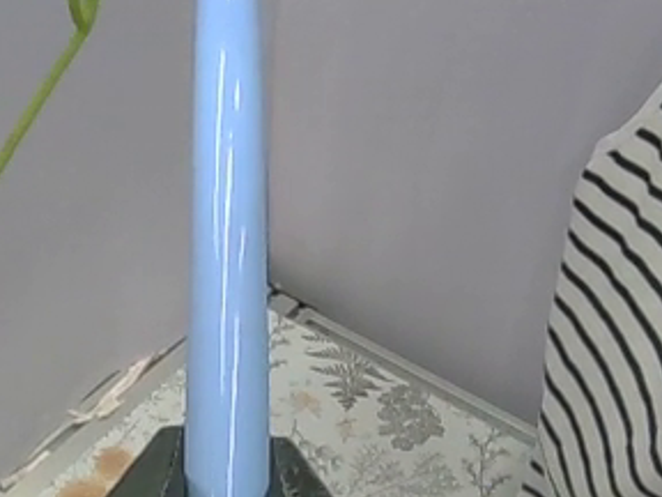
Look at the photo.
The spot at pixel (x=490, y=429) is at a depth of 28.4 in.
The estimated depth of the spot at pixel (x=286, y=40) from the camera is 28.9 in.
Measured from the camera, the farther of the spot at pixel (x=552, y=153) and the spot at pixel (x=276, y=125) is the spot at pixel (x=276, y=125).
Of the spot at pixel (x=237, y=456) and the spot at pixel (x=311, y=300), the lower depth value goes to the spot at pixel (x=237, y=456).
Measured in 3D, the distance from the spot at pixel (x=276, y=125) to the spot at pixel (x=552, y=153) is 9.7 in.
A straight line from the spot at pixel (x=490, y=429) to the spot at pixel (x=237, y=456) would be 25.0 in long.
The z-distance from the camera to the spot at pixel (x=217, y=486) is 4.4 in.
